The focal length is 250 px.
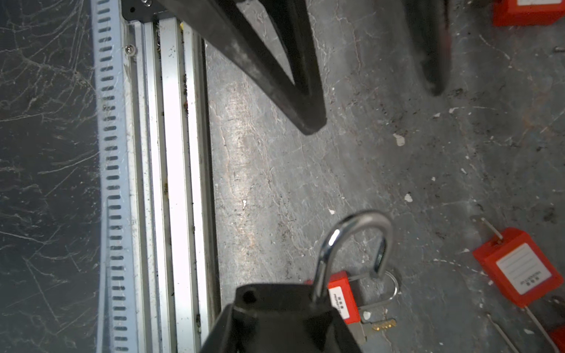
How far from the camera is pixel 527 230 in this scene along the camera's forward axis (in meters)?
0.220

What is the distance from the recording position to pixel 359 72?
9.60 inches

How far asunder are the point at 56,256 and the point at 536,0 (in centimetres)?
53.8

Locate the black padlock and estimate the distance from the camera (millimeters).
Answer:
[278, 332], 80 millimeters

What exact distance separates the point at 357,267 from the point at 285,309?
184 mm

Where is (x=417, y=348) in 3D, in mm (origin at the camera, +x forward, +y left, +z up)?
(235, -126, -150)

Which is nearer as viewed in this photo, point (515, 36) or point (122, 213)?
point (515, 36)

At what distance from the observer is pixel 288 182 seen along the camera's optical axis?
25.6 cm

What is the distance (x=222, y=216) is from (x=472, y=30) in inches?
11.44

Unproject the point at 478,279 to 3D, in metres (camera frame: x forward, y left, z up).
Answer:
(0.226, -0.176, -0.087)

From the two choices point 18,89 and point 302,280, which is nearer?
point 302,280

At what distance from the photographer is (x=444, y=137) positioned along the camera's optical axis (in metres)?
0.231

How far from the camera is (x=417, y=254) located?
0.235 m

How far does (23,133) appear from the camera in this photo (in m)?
0.313

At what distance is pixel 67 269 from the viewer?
0.300 m

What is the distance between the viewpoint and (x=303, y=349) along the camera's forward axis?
85mm

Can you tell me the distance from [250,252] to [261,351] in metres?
0.182
